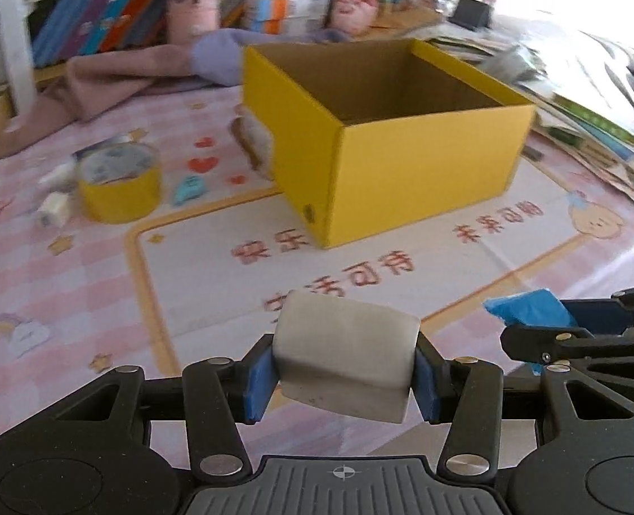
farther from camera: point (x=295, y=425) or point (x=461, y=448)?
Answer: Point (x=295, y=425).
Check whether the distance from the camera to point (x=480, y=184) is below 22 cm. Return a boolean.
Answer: False
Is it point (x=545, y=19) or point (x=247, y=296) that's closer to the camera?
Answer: Point (x=247, y=296).
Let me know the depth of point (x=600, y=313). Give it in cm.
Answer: 18 cm.
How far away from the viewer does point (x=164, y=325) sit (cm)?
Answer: 30 cm.
